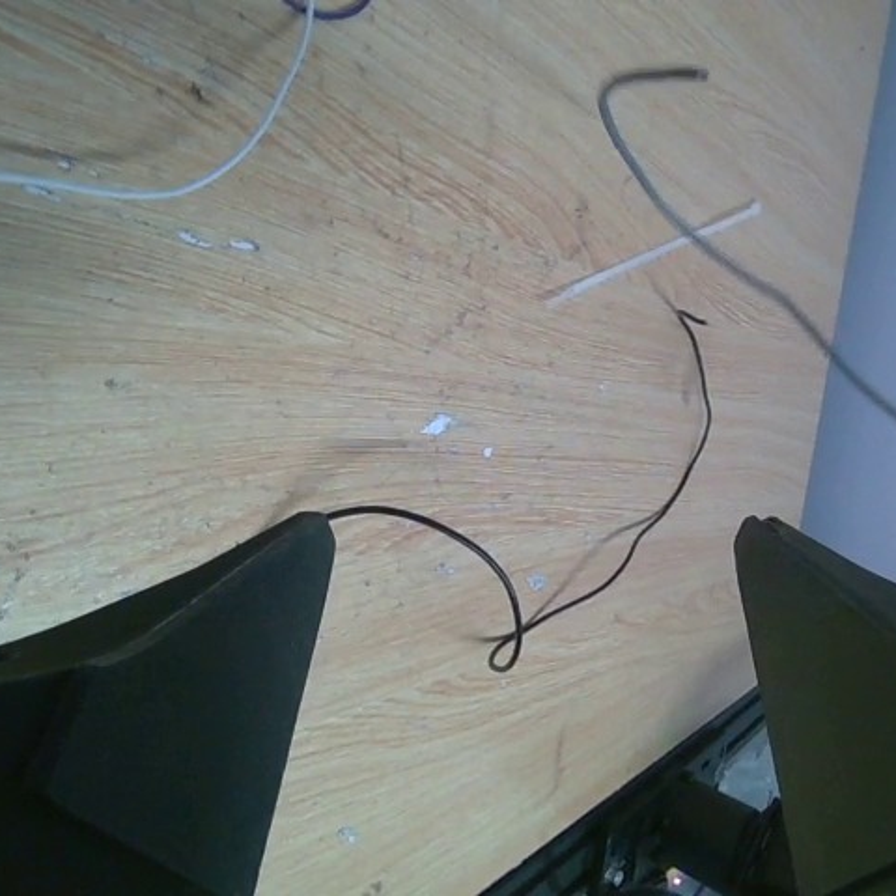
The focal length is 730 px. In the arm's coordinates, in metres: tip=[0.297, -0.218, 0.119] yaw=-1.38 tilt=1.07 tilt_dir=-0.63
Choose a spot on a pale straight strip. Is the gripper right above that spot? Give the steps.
Pale straight strip: at (749, 210)
Going straight down, the gripper lands at: (201, 456)
Offset right in the image ~ 0.400 m
Offset up in the image ~ 0.096 m
Image right, in the arm's axes = (cos(yaw), sin(yaw)) = (cos(-1.38), sin(-1.38)) = (0.190, -0.982)
Image up, in the arm's axes = (-sin(yaw), cos(yaw)) = (0.982, 0.190)
Move = offset right * image right + offset up * image up = 0.400 * (0.190, -0.982) + 0.096 * (0.982, 0.190) = (0.170, -0.375) m
Goal = tip + move = (0.297, -0.218) + (0.170, -0.375) = (0.467, -0.593) m
Length of the move = sqrt(0.170**2 + (-0.375)**2) = 0.412 m
Lined up (within 0.02 m)? 0.412 >= 0.02, so no
